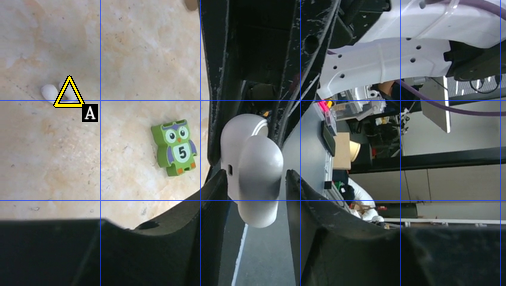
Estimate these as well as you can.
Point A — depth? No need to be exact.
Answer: Roughly 243 mm.
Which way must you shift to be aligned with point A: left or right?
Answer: Left.
